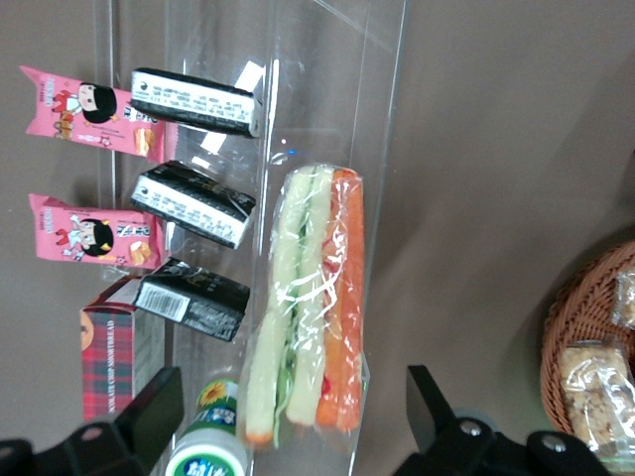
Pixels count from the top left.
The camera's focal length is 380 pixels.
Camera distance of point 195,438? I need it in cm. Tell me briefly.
The distance between the lens and point 195,438 is 26 centimeters.
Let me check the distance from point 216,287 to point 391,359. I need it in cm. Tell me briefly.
In the real scene, point 216,287 and point 391,359 are separated by 24 centimeters, point to point.
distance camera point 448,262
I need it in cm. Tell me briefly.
Along the camera's viewing axis, point 448,262 is 41 centimeters out.
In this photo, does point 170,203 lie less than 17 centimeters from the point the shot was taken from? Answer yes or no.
no
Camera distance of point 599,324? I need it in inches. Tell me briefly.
Along the camera's viewing axis, point 599,324 is 16 inches out.
